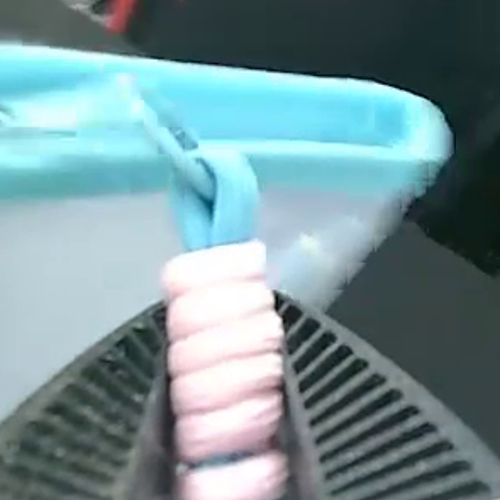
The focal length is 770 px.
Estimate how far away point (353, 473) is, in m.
0.090
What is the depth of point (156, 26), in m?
0.938
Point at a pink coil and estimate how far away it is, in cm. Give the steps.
Location: (222, 368)
Edges: (171, 385), (282, 377)
Size in pixels = sqrt((282 - 171)^2 + (385 - 377)^2) = 111 px
Physical size ≈ 1.6 cm
Distance from the camera = focal length * physical size / size in pixels = 770 * 1.6 / 111 = 11.1 cm
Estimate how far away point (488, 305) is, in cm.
45.7
